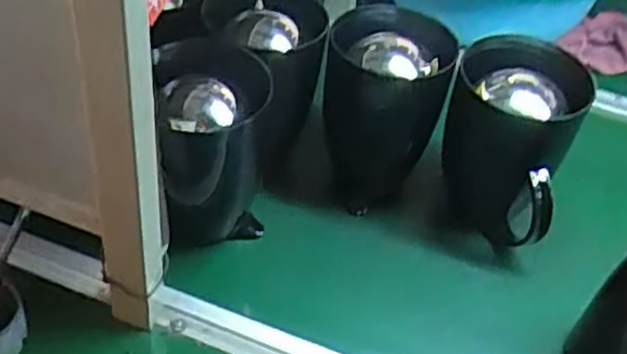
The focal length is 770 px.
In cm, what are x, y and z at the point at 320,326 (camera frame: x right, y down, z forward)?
(0.7, 15.9, 82.0)

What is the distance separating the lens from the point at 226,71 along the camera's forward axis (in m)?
0.78

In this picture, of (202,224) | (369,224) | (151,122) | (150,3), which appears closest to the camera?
(150,3)

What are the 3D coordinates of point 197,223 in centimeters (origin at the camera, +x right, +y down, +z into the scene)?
(-11.8, 4.7, 78.3)

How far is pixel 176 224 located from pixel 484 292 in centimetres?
34.2

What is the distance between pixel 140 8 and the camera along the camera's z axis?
1.752 ft

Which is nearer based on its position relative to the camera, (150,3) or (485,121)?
(150,3)

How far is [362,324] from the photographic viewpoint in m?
0.83

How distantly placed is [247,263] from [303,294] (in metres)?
0.07

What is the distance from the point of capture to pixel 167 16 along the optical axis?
79.5cm

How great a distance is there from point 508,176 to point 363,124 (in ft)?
0.59

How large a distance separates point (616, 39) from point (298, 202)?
1.795 ft

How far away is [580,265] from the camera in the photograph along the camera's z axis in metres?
0.83

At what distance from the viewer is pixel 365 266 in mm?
856

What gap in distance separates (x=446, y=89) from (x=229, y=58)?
216 millimetres

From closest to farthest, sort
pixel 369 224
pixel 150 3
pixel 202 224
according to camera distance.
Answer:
pixel 150 3, pixel 202 224, pixel 369 224

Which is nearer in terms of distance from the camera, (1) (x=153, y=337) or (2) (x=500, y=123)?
(1) (x=153, y=337)

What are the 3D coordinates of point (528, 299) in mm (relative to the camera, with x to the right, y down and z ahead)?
(231, 131, 833)

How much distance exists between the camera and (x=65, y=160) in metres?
0.73

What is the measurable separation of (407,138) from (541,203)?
0.15 metres

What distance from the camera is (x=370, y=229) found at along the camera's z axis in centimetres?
87.9

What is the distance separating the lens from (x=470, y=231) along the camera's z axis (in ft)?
2.97

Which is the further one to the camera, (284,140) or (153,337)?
(284,140)
